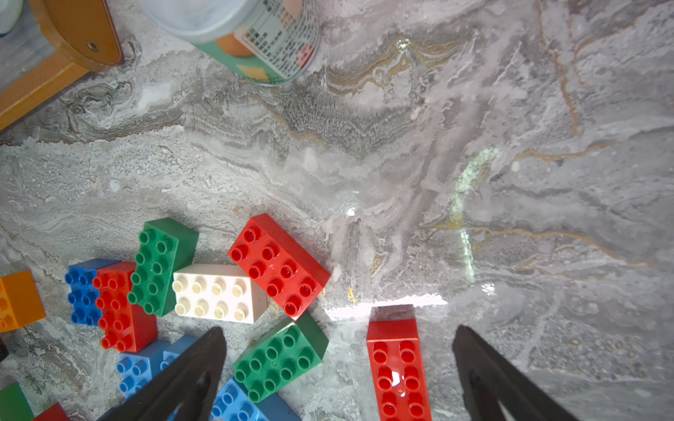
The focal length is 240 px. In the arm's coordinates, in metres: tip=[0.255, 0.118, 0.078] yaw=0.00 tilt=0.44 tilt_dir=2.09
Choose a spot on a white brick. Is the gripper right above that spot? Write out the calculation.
White brick: at (216, 291)
Spot straight below the gripper: (361, 277)
Offset right in the picture ~ -0.098 m
Offset up in the picture ~ -0.012 m
Picture right, in the arm's axes = (cos(yaw), sin(yaw)) = (cos(0.00), sin(0.00)) = (1.000, 0.000)
Picture up, in the arm's axes = (-sin(yaw), cos(yaw)) = (0.000, 1.000)
Move = offset right * picture right + offset up * picture up = -0.098 * (1.000, 0.000) + (-0.012) * (0.000, 1.000) = (-0.098, -0.012) m
New position = tip + move = (0.255, 0.118) + (-0.098, -0.012) = (0.157, 0.106) m
Distance to move = sqrt((-0.098)**2 + (-0.012)**2) = 0.099 m
Lined up (within 0.02 m)? 0.099 >= 0.02, so no
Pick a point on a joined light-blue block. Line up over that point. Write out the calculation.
Joined light-blue block: at (139, 364)
Spot straight below the gripper: (361, 277)
Offset right in the picture ~ -0.177 m
Offset up in the picture ~ -0.079 m
Picture right, in the arm's axes = (cos(yaw), sin(yaw)) = (cos(0.00), sin(0.00)) = (1.000, 0.000)
Picture up, in the arm's axes = (-sin(yaw), cos(yaw)) = (0.000, 1.000)
Move = offset right * picture right + offset up * picture up = -0.177 * (1.000, 0.000) + (-0.079) * (0.000, 1.000) = (-0.177, -0.079) m
New position = tip + move = (0.255, 0.118) + (-0.177, -0.079) = (0.078, 0.039) m
Distance to move = sqrt((-0.177)**2 + (-0.079)**2) = 0.194 m
Already lined up (within 0.02 m)? 0.194 >= 0.02, so no
